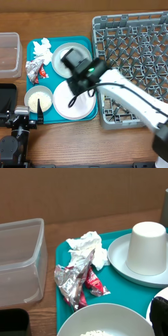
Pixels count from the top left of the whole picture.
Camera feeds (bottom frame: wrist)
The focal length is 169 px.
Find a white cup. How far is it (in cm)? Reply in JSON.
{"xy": [147, 248], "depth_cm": 29.6}
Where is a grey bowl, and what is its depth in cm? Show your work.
Pixel: (112, 315)
Endpoints: (67, 319), (145, 319)
Size in pixels = 145 - 67 = 78 px
True size: about 9.5 cm
Distance = focal length * true size / size in pixels = 169 * 9.5 / 78 = 20.6 cm
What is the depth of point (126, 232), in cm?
45.4
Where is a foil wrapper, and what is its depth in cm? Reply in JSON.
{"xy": [70, 278], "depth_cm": 28.9}
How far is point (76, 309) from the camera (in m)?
0.26
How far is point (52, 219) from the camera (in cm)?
62.5
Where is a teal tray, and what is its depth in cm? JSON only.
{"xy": [122, 290], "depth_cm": 30.2}
